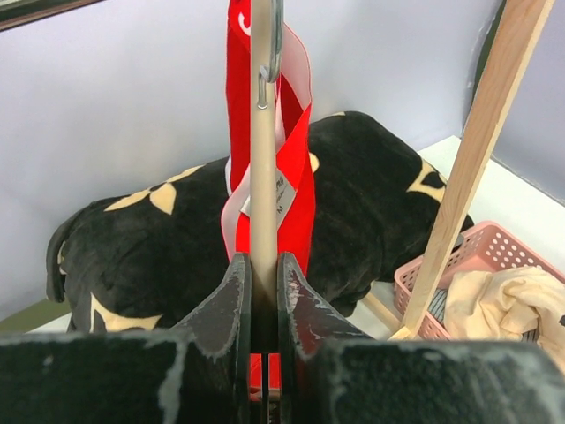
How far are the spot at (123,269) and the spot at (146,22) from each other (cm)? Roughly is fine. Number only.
32
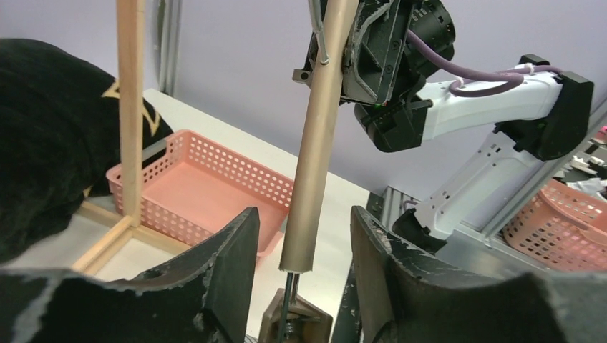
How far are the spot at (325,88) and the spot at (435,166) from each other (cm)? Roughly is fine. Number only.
74
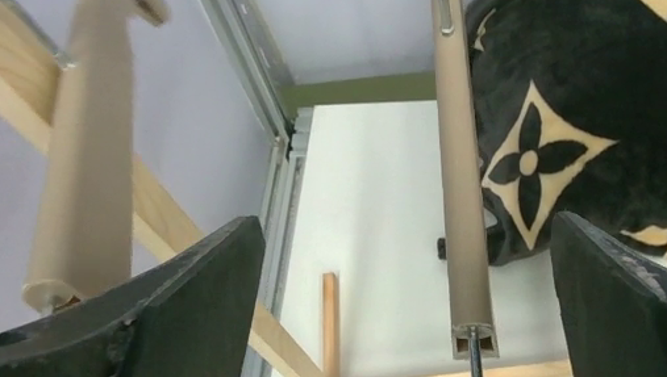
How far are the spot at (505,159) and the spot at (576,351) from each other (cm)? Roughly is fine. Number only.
45
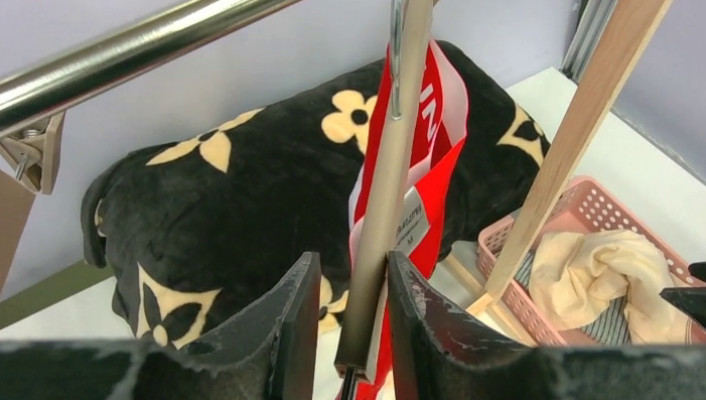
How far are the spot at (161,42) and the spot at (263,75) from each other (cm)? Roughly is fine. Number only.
55
